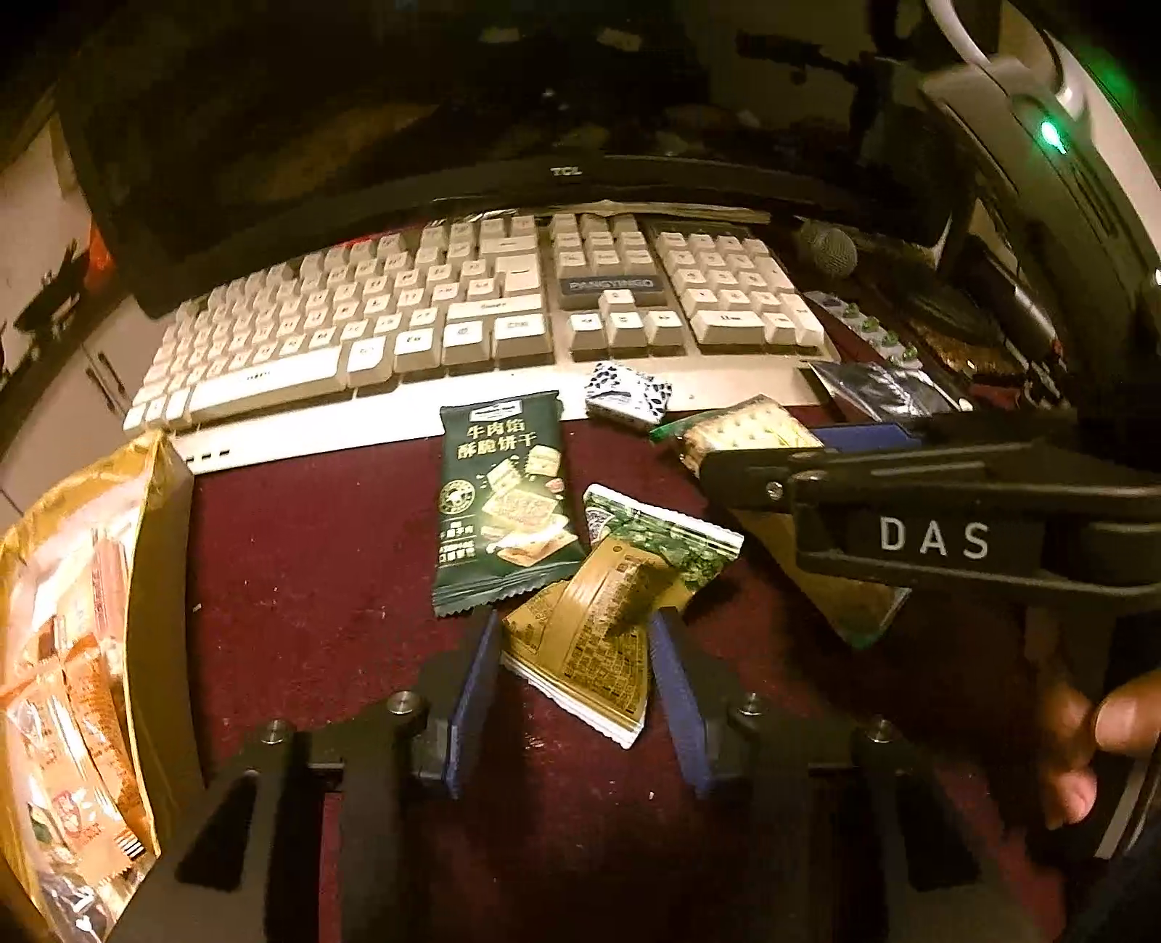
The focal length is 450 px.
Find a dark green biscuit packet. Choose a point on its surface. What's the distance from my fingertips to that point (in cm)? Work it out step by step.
Where the fingertips would meet: pixel (573, 617), depth ≈ 13.1 cm
Dark green biscuit packet: pixel (506, 528), depth ≈ 14.6 cm
Forward = object depth - fingertip depth = 14.6 - 13.1 = 1.5 cm
Right of the fingertips ≈ -2.2 cm
Down from the fingertips ≈ -2.6 cm
Straight-line distance = √(forward² + right² + down²) = √(1.5² + (-2.2)² + (-2.6)²) = 3.7 cm
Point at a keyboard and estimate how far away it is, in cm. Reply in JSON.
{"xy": [345, 345], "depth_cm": 19.2}
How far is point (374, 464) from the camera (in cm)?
17.8
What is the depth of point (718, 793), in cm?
6.2
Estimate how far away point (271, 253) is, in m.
0.227
